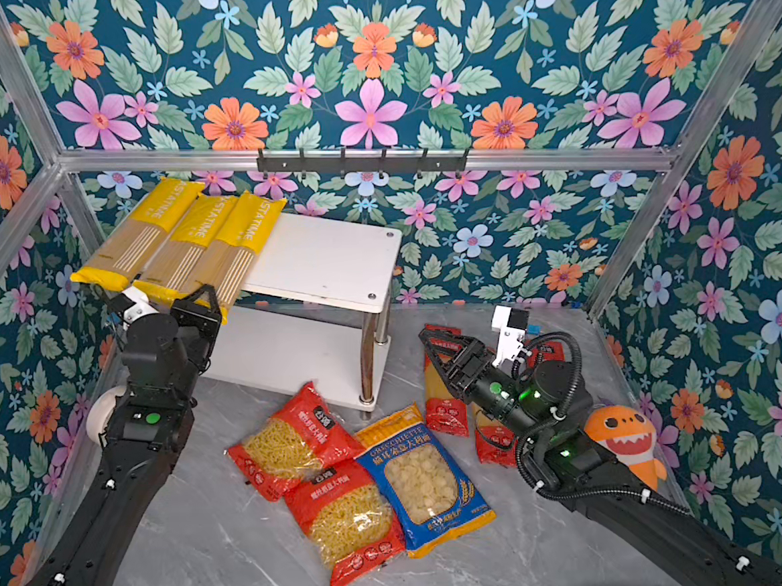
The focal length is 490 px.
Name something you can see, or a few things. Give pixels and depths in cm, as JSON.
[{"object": "black hook rail", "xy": [456, 164], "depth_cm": 93.7}]
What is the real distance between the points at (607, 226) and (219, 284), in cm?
86.4
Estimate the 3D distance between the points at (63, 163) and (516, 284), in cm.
102.8
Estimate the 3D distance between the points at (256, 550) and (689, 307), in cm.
93.7
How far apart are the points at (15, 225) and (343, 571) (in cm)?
78.7
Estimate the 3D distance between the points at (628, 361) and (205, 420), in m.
0.97
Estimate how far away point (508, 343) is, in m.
0.68
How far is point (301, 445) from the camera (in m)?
0.94
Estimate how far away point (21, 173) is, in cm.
88.4
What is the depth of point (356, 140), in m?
0.94
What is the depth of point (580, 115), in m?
0.90
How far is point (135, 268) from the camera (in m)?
0.79
